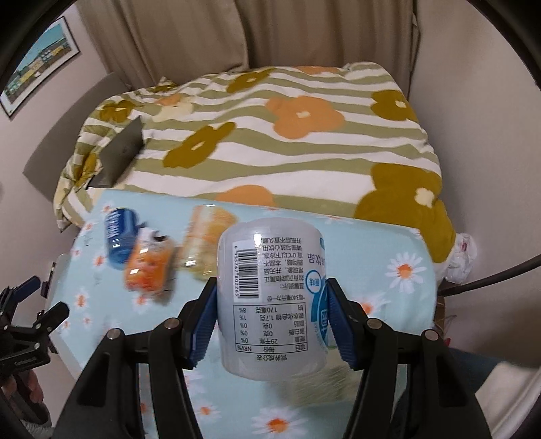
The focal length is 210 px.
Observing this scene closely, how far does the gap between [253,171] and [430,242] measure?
45.6 cm

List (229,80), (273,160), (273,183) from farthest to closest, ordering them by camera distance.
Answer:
(229,80), (273,160), (273,183)

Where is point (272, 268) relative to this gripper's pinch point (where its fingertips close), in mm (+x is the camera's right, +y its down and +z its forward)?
(-1, -20, -42)

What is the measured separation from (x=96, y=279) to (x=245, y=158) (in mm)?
497

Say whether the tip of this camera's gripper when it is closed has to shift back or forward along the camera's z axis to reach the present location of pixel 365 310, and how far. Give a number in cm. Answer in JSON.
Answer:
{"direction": "forward", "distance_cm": 7.8}

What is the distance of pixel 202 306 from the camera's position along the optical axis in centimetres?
8.4

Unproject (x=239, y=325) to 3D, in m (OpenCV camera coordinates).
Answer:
(-0.014, 0.042, 0.083)

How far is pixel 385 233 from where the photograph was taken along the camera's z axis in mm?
246

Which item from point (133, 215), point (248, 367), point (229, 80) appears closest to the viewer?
point (248, 367)

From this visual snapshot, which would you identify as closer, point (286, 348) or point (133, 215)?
point (286, 348)

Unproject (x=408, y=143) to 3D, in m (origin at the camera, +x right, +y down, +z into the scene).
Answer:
(0.409, -0.259, 0.477)

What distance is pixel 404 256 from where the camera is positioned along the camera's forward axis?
224mm

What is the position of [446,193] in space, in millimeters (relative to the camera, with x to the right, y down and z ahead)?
(670, -140, 571)

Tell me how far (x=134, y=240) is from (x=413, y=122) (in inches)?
34.06

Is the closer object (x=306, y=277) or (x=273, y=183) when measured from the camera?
(x=306, y=277)

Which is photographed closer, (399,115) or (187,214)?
(187,214)

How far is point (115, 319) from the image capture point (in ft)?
0.807

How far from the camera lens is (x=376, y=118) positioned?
0.591 metres

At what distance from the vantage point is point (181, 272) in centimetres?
26.7

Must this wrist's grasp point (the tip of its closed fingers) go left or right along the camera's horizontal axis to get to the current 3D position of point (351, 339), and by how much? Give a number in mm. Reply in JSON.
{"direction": "right", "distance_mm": 30}

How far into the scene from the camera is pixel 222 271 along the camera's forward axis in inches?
3.76

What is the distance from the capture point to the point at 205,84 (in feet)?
3.185

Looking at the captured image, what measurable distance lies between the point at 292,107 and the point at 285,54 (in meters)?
0.660

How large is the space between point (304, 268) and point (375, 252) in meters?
0.186

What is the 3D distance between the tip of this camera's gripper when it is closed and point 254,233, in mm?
51

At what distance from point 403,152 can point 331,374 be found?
552 millimetres

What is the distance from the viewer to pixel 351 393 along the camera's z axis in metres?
0.125
